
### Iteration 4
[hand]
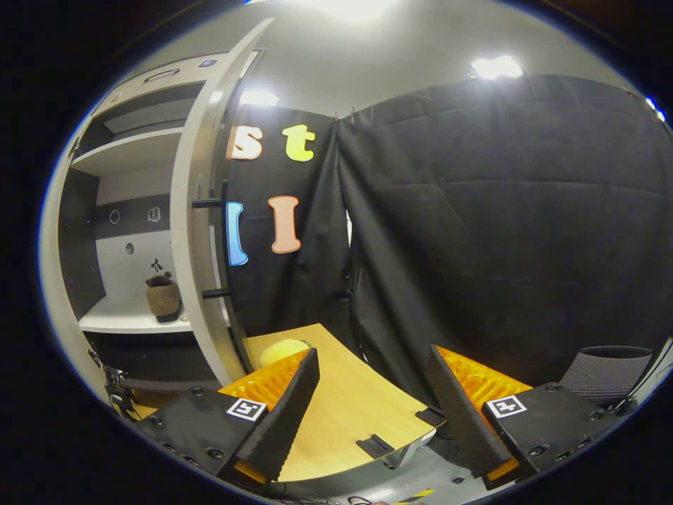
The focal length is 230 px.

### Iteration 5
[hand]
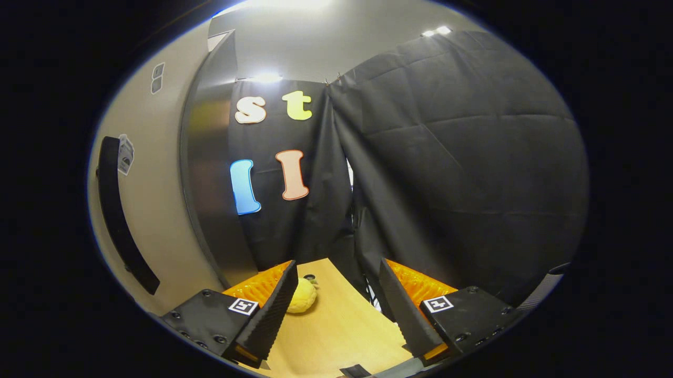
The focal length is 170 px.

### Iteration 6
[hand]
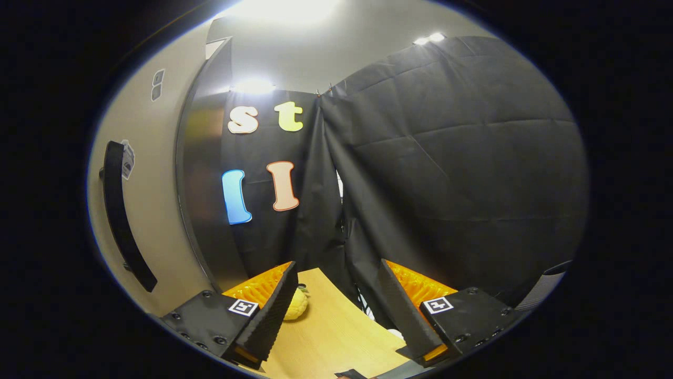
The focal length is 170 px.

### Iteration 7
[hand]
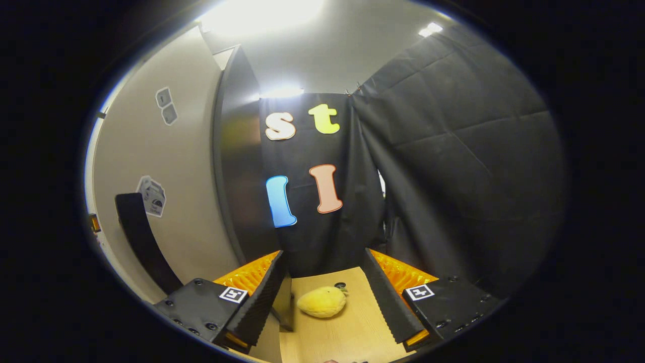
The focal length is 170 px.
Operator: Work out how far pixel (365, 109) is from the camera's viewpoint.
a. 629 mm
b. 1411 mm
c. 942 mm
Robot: c
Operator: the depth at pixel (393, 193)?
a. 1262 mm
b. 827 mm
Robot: b
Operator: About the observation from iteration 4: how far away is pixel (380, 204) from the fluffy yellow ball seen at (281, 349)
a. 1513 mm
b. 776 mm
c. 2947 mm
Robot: b
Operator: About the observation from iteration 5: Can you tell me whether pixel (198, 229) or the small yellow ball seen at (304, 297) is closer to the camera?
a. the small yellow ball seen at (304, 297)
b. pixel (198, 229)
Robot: b
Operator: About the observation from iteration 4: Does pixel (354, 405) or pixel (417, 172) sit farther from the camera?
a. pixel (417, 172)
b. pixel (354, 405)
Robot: a
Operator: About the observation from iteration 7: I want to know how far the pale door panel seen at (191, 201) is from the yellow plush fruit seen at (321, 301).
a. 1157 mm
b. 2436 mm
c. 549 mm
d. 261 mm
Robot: c
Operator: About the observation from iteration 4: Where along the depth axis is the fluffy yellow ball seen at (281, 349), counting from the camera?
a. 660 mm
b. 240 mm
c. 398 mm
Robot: a
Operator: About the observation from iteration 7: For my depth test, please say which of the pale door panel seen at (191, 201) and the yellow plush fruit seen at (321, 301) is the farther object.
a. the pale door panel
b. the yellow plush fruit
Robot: b
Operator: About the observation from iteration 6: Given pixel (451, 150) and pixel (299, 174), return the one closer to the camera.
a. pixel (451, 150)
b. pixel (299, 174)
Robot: a
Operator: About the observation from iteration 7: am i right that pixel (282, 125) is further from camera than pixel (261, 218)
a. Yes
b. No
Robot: a
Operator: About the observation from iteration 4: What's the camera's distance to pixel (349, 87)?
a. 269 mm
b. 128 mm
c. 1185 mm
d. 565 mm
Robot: c
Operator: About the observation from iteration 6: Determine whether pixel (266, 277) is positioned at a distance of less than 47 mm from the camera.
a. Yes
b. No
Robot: b
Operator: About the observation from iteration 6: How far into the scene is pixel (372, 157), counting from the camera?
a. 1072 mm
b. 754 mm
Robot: b
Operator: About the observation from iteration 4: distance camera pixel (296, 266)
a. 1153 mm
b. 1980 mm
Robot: a
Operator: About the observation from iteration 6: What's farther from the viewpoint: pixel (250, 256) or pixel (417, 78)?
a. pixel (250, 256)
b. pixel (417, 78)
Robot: a
